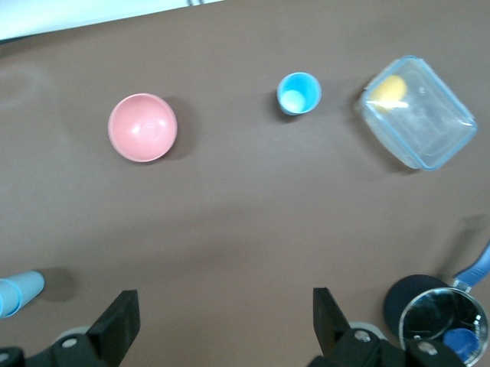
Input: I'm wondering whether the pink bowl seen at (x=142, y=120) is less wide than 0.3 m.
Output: yes
